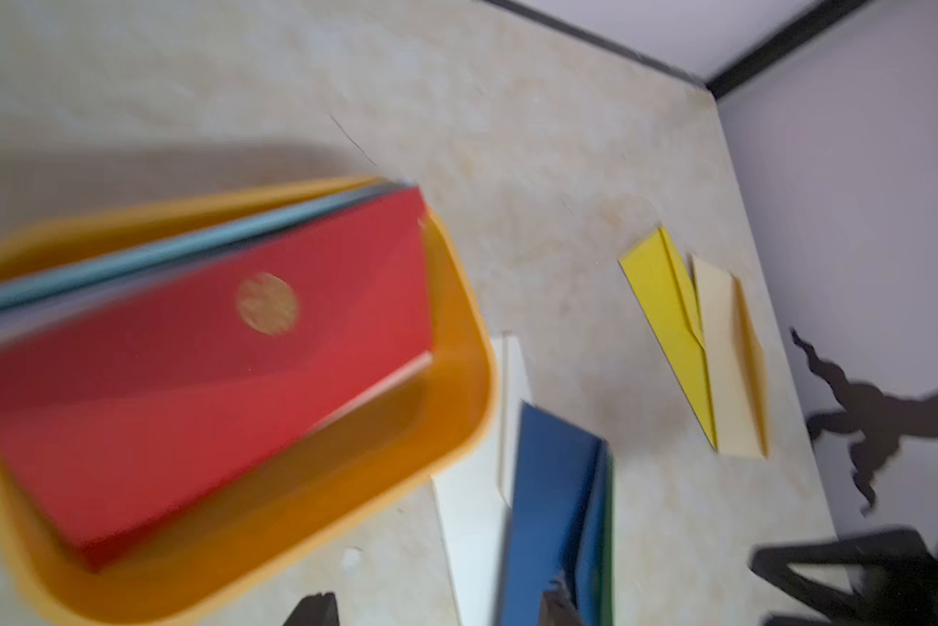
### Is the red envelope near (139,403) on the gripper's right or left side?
Left.

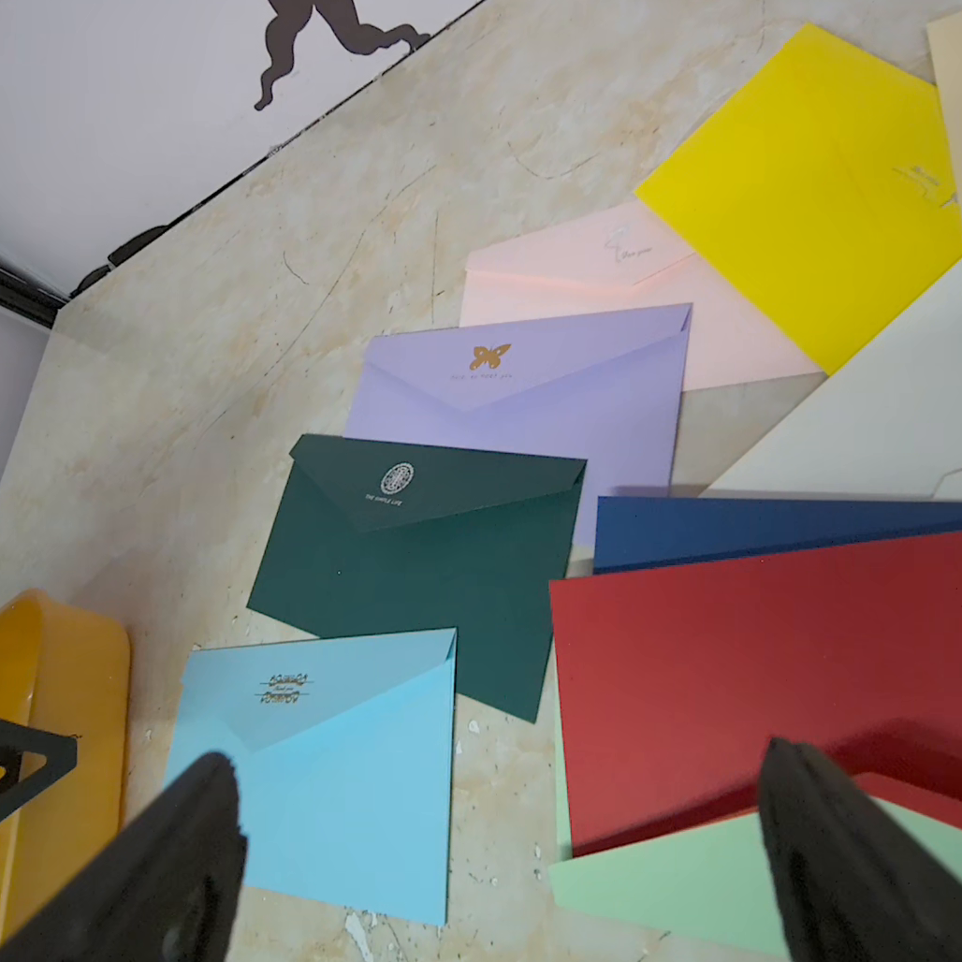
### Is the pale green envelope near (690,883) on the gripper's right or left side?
Right.

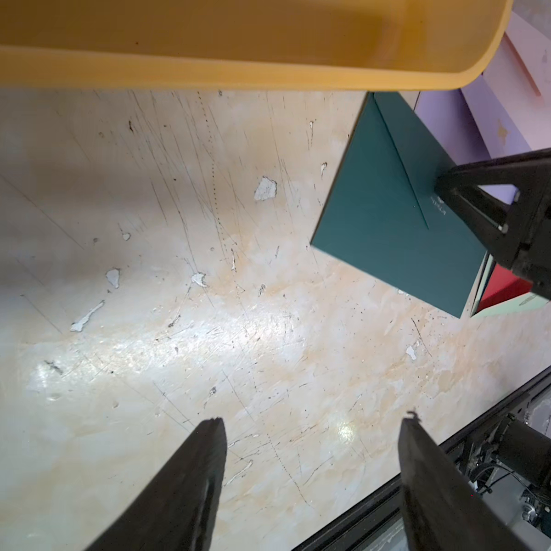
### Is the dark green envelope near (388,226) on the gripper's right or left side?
Right.

